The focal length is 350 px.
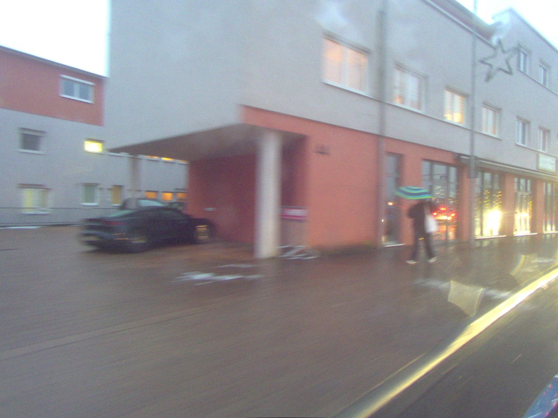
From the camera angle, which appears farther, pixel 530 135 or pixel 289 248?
pixel 530 135

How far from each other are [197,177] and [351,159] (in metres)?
6.84

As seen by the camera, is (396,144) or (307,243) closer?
(307,243)

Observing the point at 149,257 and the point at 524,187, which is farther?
the point at 524,187

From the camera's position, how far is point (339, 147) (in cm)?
939

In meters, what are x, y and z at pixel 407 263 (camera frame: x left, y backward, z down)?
(-2.98, -7.96, 1.22)

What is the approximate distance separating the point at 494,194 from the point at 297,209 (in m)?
11.5

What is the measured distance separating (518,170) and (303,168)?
12.4 m

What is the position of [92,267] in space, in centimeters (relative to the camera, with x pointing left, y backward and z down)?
(382, -723, 116)

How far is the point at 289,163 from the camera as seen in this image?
35.9ft

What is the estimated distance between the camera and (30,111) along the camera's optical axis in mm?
21498

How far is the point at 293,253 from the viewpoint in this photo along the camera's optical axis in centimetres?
867

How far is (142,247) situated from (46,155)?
17244mm

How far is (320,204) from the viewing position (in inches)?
355

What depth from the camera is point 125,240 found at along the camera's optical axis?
30.5 ft

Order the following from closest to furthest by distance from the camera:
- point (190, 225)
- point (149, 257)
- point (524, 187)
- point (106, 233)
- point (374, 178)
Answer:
point (149, 257) → point (106, 233) → point (374, 178) → point (190, 225) → point (524, 187)

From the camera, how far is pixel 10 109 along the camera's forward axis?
2079 cm

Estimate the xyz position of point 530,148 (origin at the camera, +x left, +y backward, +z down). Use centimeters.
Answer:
(-1270, -1711, -294)

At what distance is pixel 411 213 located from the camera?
8280mm

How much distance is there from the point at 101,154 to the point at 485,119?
77.4ft

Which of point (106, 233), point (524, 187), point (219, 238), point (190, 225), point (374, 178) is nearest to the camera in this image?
point (106, 233)

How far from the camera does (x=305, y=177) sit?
29.2ft

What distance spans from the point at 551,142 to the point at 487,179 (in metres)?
8.05
